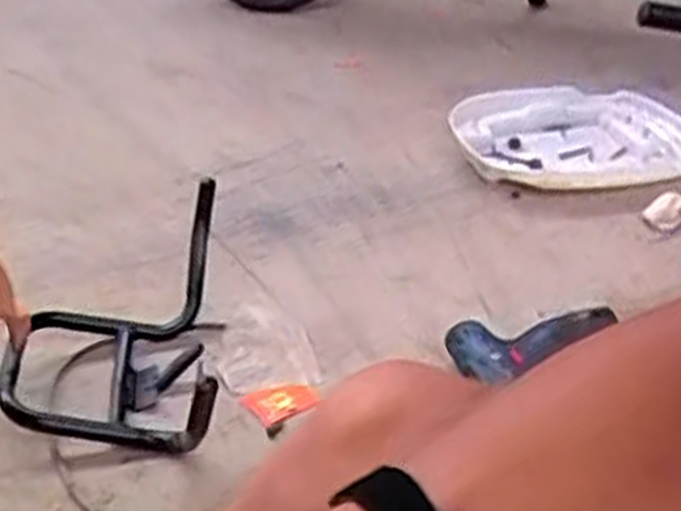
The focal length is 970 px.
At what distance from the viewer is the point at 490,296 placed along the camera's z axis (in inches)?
46.69

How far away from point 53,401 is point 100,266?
260mm

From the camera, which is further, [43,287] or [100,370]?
[43,287]

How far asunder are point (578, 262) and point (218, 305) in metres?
0.461

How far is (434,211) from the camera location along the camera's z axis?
4.499ft

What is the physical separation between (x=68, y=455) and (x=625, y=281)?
69.6 cm

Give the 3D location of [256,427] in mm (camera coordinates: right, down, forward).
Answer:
(-85, 174, 979)

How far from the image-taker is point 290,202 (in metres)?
1.381

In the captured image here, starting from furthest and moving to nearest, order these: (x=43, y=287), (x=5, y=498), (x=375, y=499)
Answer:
(x=43, y=287)
(x=5, y=498)
(x=375, y=499)

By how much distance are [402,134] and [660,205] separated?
44.9 centimetres

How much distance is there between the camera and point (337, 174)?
1.460m

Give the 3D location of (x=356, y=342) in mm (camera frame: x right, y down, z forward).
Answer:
(18, 98, 1094)

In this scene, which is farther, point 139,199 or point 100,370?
point 139,199

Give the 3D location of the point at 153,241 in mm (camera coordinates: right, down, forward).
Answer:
(-248, -18, 1281)

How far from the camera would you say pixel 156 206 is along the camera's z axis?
1.389 m

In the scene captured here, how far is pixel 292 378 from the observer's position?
3.430 ft

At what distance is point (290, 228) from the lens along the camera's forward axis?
4.296 feet

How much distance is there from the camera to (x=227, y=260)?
4.110 feet

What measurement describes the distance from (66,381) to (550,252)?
63.0 centimetres

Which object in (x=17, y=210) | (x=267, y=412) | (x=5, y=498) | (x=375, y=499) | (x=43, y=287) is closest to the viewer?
(x=375, y=499)

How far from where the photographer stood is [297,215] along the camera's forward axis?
1.348 meters

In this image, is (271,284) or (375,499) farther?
(271,284)

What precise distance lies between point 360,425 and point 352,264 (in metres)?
0.857
